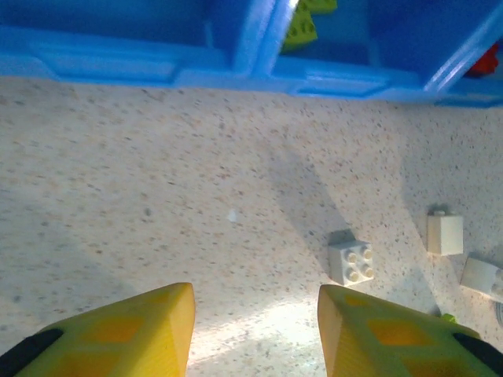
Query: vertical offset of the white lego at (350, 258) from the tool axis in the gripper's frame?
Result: The up/down move of the end effector in its own frame that lines it up with the white lego at (350, 258) is 0.094 m down.
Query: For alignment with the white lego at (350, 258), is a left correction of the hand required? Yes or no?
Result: no
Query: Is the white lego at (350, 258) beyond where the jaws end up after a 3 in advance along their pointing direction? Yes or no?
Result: yes
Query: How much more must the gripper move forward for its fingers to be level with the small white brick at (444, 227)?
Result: The along-axis distance from the fingertips to the small white brick at (444, 227) works out to 0.185 m.
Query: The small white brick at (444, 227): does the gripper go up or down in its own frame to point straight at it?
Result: In the gripper's own frame, pointing straight at the small white brick at (444, 227) requires the gripper to move down.
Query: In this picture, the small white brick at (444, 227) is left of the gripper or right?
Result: The lateral correction needed for the small white brick at (444, 227) is to the right.
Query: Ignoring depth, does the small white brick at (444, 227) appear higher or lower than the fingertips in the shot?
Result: In the shot, the small white brick at (444, 227) appears higher than the fingertips.
